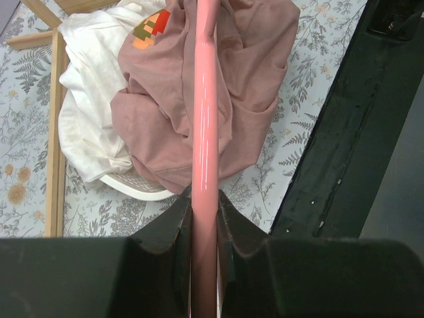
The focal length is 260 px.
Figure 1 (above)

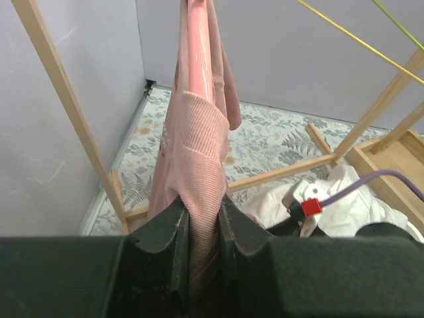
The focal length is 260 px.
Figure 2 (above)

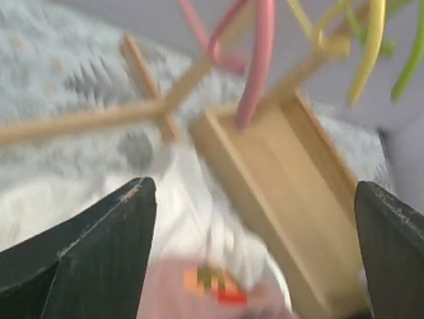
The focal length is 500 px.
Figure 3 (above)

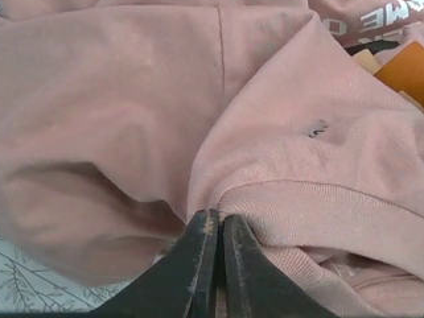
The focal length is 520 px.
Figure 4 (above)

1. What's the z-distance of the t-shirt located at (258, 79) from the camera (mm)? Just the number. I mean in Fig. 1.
345
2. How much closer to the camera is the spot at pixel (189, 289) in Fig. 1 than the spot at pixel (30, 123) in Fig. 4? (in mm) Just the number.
125
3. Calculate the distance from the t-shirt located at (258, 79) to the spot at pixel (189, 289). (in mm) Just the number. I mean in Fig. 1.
304
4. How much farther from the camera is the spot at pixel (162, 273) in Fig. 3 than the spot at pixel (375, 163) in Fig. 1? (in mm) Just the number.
74
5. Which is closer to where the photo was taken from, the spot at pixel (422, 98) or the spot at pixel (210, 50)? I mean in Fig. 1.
spot at pixel (210, 50)
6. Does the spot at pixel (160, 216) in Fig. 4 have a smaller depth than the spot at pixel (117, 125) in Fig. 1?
Yes
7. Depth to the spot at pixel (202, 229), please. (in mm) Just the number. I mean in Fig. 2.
101
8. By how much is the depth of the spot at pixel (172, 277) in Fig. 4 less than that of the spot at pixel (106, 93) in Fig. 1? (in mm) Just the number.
279
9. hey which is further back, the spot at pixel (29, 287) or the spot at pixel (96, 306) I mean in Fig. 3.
spot at pixel (96, 306)
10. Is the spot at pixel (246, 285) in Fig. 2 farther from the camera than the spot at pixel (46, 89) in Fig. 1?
No
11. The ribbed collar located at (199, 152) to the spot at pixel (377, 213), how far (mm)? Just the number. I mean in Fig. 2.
599
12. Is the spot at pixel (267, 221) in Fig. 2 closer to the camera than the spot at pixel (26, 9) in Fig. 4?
No
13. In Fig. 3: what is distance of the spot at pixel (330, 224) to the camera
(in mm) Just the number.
836
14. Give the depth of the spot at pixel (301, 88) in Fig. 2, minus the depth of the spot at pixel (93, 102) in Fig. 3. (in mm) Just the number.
111
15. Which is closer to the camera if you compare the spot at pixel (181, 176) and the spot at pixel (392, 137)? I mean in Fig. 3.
spot at pixel (181, 176)
